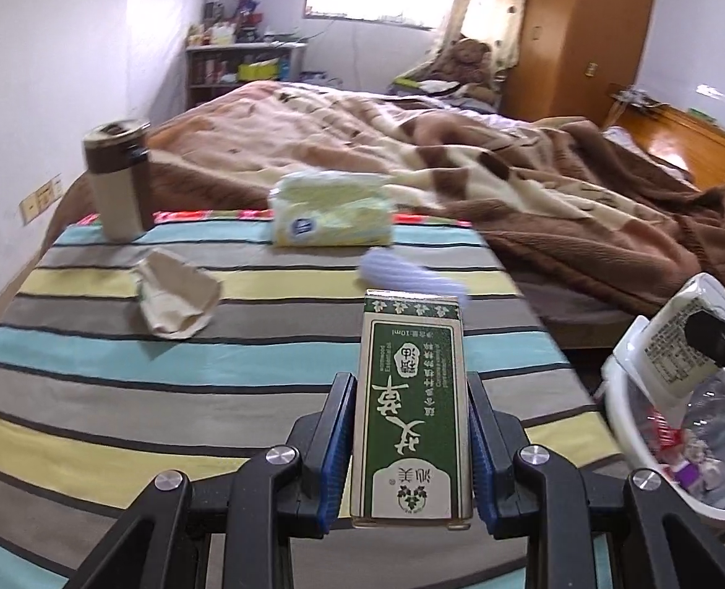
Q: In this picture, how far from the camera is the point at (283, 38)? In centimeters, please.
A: 209.5 cm
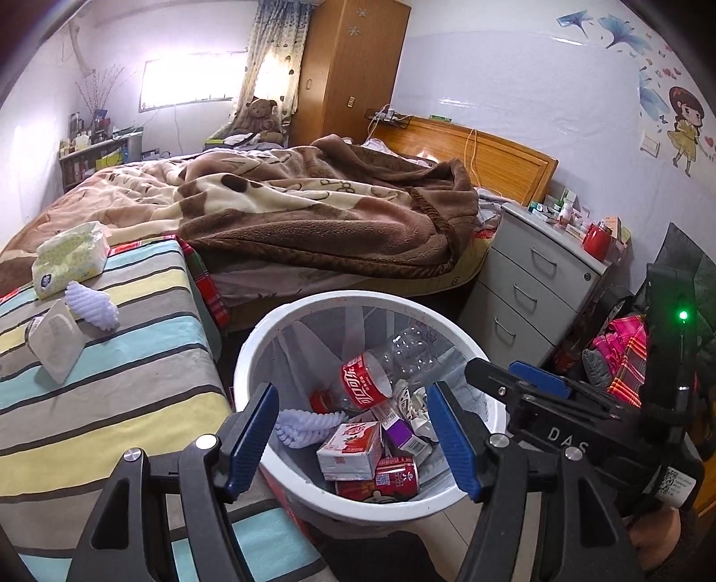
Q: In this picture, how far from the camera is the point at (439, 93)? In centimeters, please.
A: 128.5 cm
